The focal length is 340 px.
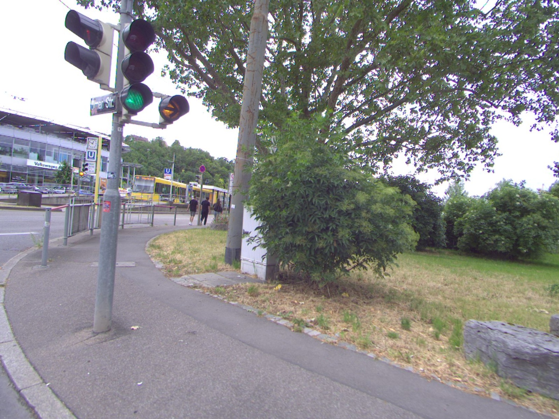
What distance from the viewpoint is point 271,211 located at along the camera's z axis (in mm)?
5240

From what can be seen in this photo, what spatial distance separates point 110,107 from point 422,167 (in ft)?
68.7

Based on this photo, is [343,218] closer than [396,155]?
Yes

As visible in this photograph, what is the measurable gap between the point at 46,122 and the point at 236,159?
236 feet

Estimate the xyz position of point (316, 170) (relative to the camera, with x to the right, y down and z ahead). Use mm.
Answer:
(540, -533, 4913)

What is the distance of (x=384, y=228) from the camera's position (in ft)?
16.1

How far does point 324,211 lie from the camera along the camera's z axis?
489 centimetres

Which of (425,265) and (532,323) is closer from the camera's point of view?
(532,323)

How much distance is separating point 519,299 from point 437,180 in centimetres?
1141

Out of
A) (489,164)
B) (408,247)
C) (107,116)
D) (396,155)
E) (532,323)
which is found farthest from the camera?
(396,155)

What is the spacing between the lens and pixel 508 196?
17919 mm

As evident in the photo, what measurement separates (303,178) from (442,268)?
821cm

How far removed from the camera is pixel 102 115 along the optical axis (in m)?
3.65

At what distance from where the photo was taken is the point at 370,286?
22.0 ft

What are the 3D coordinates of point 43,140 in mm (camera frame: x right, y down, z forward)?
(-41840, -11812, 64203)

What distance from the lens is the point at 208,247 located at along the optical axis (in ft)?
31.8

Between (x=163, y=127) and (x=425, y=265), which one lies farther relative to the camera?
(x=425, y=265)

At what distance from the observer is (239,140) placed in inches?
285

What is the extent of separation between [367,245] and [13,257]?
23.5 ft

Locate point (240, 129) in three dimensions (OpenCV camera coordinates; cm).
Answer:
(-80, -160, 725)

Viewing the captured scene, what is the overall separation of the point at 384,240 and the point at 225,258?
387cm

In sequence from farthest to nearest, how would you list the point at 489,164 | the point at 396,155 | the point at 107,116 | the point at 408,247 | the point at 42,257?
the point at 396,155 > the point at 489,164 > the point at 42,257 > the point at 408,247 > the point at 107,116

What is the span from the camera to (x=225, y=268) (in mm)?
6966
